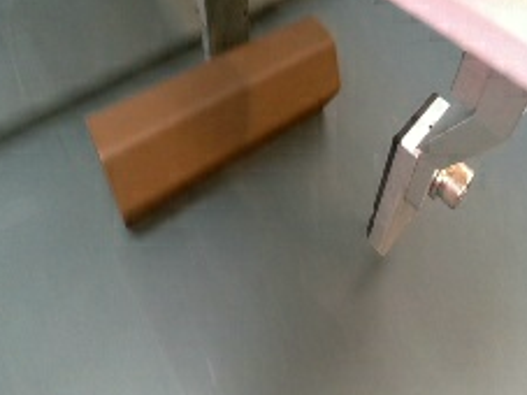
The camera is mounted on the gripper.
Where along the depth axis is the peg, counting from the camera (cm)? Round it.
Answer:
Close to 14 cm.
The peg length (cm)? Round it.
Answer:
10 cm.
